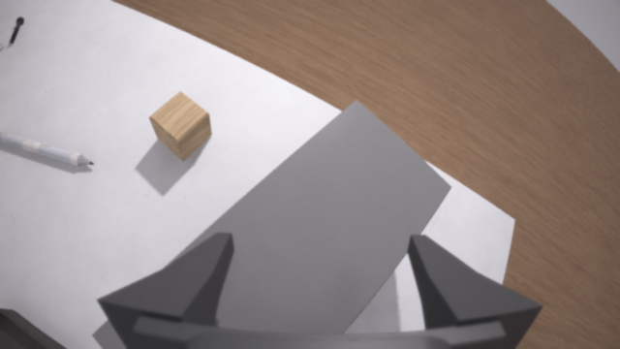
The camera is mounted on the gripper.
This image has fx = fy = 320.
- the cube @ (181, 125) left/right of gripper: left
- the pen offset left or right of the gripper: left by 24.9 cm
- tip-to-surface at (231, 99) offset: left by 8.6 cm, up by 1.5 cm and forward by 19.0 cm
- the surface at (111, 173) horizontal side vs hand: left
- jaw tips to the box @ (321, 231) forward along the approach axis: 3.1 cm
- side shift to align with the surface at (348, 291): right by 1.4 cm
